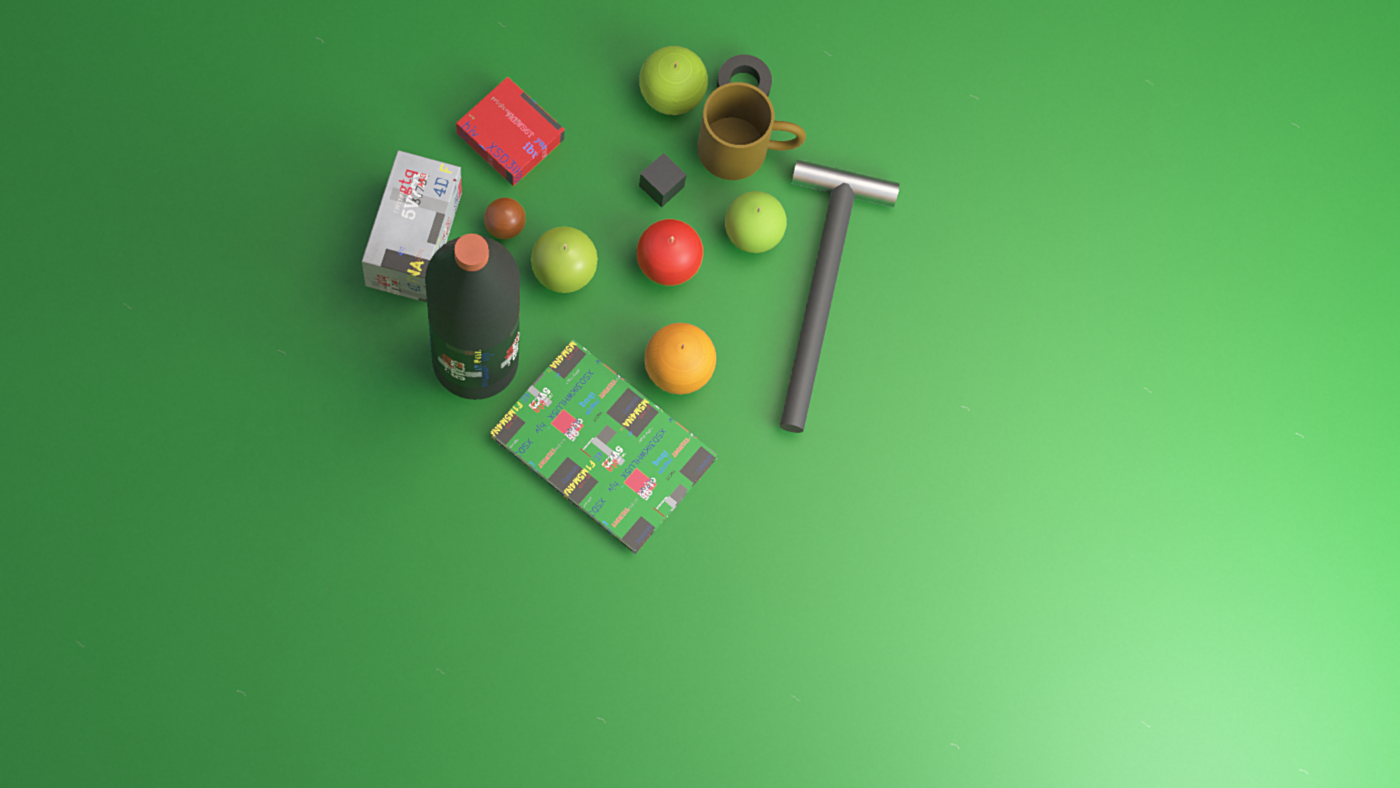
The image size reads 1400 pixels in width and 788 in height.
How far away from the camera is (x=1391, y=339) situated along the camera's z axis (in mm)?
2609

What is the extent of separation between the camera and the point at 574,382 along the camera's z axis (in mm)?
2512

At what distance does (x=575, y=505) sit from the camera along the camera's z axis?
2.488 meters

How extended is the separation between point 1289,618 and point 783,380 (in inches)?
22.21

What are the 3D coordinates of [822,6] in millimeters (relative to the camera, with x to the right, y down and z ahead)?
(132, -417, 2677)

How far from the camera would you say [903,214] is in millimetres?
2611

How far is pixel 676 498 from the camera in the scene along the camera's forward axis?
8.149 ft

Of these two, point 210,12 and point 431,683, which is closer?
point 431,683

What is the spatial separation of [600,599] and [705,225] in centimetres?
41.3

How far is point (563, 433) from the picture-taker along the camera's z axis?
2495 mm

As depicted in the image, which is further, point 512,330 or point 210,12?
point 210,12

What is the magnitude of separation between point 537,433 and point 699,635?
25.9 centimetres

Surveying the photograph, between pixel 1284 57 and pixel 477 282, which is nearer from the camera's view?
pixel 477 282

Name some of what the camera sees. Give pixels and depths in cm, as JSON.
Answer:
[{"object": "mug", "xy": [740, 131], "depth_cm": 262.1}, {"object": "bottle", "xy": [473, 316], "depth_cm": 228.7}]

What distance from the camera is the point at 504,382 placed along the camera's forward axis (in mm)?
2500

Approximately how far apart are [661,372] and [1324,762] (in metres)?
0.763

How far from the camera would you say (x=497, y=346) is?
237.6 cm

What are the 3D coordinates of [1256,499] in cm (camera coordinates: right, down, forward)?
(56.9, 10.8, 254.5)
